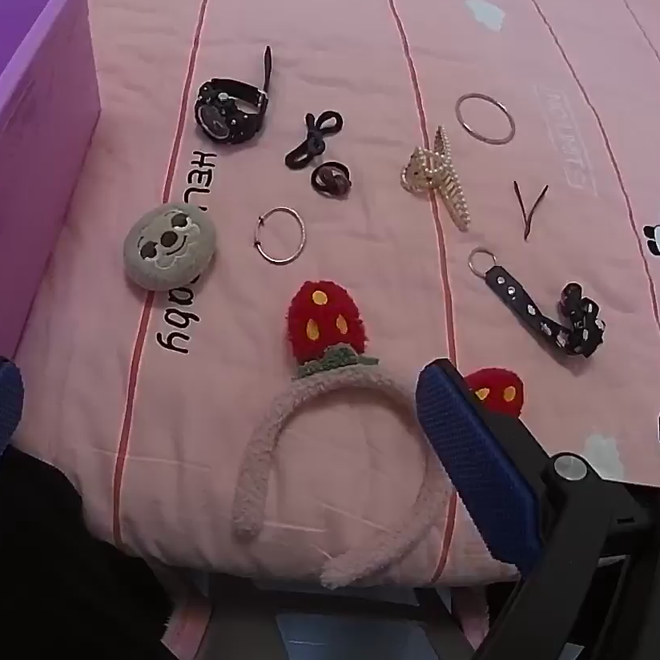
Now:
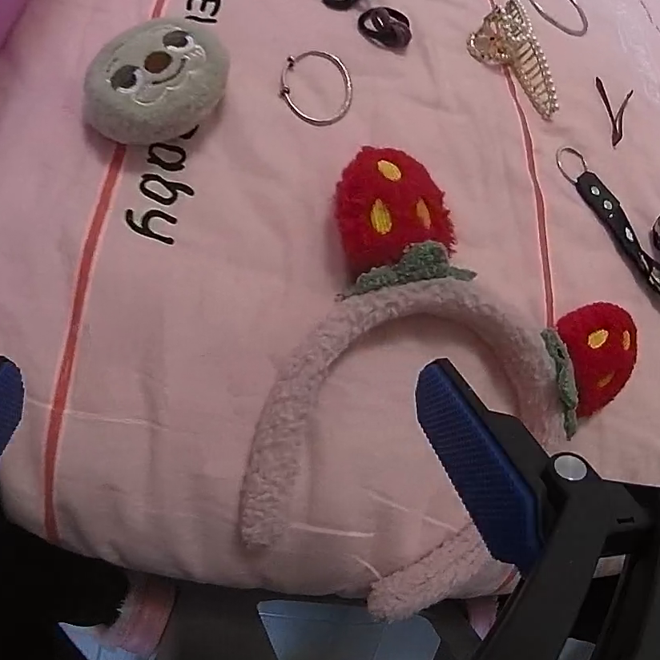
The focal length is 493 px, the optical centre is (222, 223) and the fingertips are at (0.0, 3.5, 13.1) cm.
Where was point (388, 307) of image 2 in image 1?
[317, 385]
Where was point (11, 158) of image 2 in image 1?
[81, 301]
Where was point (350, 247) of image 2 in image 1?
[294, 350]
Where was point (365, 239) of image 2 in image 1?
[302, 344]
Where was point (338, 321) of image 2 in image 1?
[286, 395]
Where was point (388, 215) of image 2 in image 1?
[317, 328]
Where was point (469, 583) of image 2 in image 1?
[395, 564]
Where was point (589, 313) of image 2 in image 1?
[476, 377]
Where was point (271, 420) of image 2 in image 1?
[247, 455]
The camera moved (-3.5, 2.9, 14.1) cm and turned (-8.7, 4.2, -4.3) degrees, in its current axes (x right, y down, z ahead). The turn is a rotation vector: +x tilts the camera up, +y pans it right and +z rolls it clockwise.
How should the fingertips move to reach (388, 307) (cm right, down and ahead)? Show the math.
Same point in image 1: (317, 385)
Lens distortion: small
With the camera's turn undone = (317, 385) rotated by (8.7, -4.2, 4.3) degrees = (268, 309)
Shift in x = 268 - 388 = -120 px
Pixels from centre = 268 - 222 = 46 px
Depth = (focal length * move right - pixels from centre * move ahead) / shift = (493 * (-3.5) - 46 * 14.1) / (-120) = (-1725.5 - 648.6) / (-120) = -2374.1 / (-120) = 19.8 cm
Right of the camera ~ 7.0 cm
Down from the camera ~ 3.5 cm
Offset = (right, down, depth) - fingertips = (7.0, 3.5, 19.8) - (0.0, 3.5, 13.1) = (7.0, 0.0, 6.7) cm
Between the fingers? no
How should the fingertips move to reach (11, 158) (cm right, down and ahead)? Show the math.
Same point in image 1: (81, 301)
Lens distortion: too large to triangulate
Depth by eye ~ 24.2 cm
Right of the camera ~ -11.1 cm
Down from the camera ~ -3.4 cm
Offset = (right, down, depth) - fingertips = (-11.1, -3.4, 24.2) - (0.0, 3.5, 13.1) = (-11.1, -6.9, 11.1) cm
Between the fingers? no
